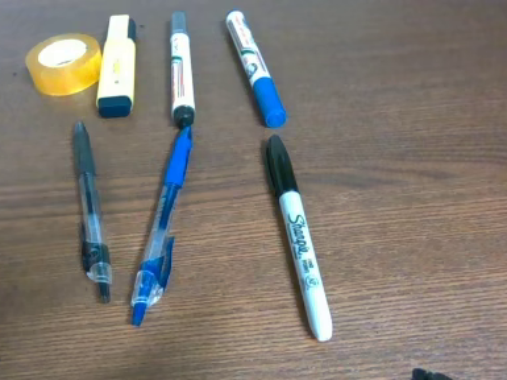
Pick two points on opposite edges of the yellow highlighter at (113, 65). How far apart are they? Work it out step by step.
Real size ≈ 2.4 cm
Edge pixels: (102, 64), (133, 68)
Size in the image = √((133 − 102)² + (68 − 64)²) = 31 px
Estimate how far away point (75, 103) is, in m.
0.318
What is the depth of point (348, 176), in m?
0.267
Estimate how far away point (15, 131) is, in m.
0.303
